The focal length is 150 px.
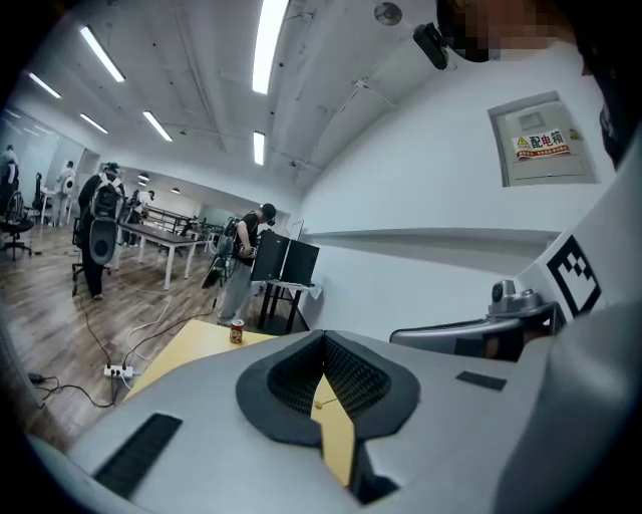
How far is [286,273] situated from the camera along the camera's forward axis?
1655 millimetres

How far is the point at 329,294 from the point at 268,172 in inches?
167.93

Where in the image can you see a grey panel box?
(541, 141)

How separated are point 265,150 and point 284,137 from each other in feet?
2.256

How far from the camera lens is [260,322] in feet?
5.951

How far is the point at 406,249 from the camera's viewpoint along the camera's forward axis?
1019mm

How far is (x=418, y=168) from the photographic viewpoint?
87.7cm

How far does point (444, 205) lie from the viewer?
0.667 m

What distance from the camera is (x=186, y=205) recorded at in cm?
392.3

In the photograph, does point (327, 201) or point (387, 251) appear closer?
point (387, 251)

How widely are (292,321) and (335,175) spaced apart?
8.109ft

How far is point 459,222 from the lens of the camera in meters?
0.575

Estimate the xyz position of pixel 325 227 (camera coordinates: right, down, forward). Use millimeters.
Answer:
(51, -407, 2158)

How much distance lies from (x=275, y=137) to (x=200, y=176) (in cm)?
279.6

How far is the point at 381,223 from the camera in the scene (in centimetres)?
111.5

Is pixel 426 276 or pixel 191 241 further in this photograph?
pixel 191 241

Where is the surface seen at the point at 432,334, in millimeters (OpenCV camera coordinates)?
(85, 61, 93)

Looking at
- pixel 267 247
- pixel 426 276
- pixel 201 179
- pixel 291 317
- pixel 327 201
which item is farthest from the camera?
pixel 201 179
